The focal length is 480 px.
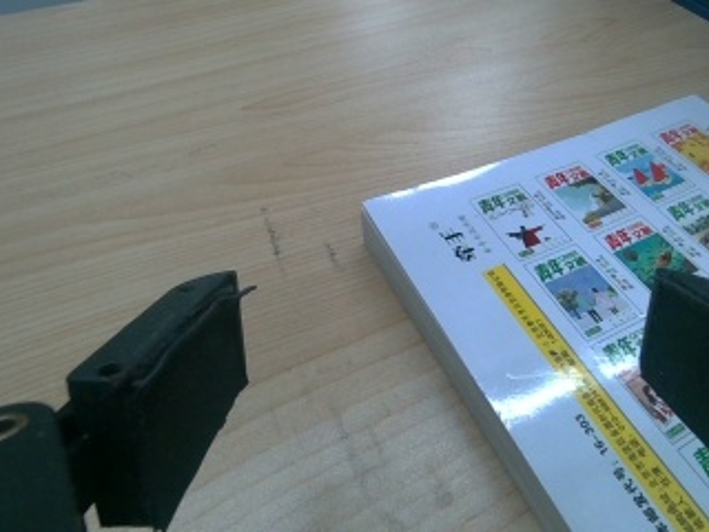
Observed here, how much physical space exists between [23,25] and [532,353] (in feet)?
1.289

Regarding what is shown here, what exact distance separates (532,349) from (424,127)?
145 millimetres

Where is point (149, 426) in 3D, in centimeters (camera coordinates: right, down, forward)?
(-2.7, 2.1, 6.6)

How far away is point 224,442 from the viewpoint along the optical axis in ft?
0.517

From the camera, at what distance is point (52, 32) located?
0.337m

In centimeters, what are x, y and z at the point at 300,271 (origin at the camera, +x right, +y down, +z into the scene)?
(-2.2, 0.2, 19.8)

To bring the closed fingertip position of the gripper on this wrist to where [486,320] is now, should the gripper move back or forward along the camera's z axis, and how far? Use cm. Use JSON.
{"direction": "forward", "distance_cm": 4.3}

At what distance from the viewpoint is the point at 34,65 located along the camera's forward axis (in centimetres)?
31.2

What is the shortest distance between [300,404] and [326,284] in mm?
50

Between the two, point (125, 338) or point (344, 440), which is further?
point (344, 440)

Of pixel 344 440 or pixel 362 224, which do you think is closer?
pixel 344 440

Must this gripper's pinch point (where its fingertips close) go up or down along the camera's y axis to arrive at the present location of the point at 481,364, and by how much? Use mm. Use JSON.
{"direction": "down", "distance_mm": 23}

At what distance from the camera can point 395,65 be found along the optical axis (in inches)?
11.46

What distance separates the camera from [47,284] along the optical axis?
0.668ft

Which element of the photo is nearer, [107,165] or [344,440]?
[344,440]

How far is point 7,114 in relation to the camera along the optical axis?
28.0 cm

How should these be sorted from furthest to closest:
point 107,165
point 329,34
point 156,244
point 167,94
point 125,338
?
point 329,34 → point 167,94 → point 107,165 → point 156,244 → point 125,338

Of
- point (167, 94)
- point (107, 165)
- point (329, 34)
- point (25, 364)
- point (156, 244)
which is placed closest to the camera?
point (25, 364)

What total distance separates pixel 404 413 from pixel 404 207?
0.077 metres

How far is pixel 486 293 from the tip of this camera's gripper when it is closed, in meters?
0.056

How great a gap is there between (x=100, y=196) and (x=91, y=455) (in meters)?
0.198

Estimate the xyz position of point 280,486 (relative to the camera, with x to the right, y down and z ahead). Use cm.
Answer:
(-2.2, 6.7, 14.8)

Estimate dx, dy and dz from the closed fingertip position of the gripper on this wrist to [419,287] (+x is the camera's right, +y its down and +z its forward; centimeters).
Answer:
(0.4, 0.0, 5.2)

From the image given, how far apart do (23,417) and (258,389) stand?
0.357ft

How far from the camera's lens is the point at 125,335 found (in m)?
0.073

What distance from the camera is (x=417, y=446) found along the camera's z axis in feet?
0.497

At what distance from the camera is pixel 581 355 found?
0.477 ft
